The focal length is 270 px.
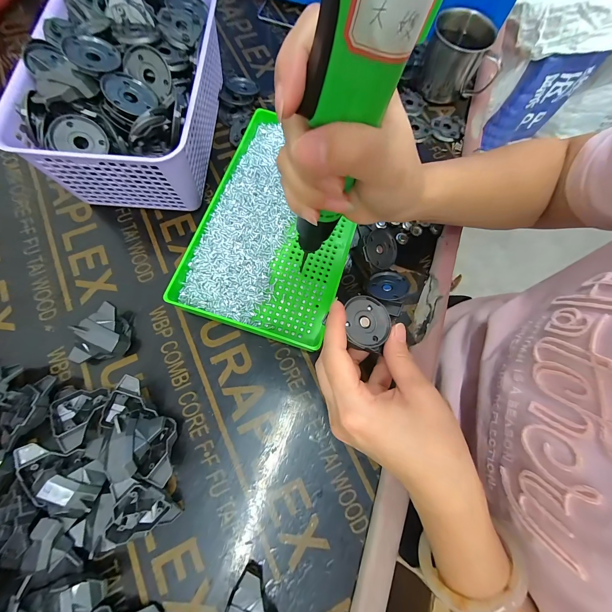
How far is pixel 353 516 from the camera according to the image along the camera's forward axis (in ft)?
0.767

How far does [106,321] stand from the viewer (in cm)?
25.0

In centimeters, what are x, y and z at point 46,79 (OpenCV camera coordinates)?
(-22.0, -19.2, 22.6)

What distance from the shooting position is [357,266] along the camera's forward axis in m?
0.299

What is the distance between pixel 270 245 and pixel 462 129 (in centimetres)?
30.5

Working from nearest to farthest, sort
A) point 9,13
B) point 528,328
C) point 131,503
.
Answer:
point 131,503 → point 528,328 → point 9,13

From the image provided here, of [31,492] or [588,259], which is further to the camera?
[588,259]

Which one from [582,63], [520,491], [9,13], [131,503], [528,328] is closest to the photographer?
[520,491]

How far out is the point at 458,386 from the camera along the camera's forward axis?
303mm

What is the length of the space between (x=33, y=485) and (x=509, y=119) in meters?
1.093

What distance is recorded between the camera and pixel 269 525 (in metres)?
0.230

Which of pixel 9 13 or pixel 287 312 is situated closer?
pixel 287 312

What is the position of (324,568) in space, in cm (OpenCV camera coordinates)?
(1.6, 21.8, 22.1)

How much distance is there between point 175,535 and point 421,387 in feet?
0.774

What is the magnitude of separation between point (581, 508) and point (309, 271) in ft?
0.834

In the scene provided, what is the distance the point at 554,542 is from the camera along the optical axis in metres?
0.166

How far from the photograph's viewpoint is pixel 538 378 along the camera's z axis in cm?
20.9

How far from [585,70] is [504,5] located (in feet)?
1.779

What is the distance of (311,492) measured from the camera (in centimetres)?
23.8

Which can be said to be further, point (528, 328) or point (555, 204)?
point (555, 204)

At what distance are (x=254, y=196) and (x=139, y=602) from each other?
359 millimetres

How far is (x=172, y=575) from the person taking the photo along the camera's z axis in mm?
216

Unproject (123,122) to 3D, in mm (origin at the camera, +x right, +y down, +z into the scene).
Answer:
(-164, -165, 239)
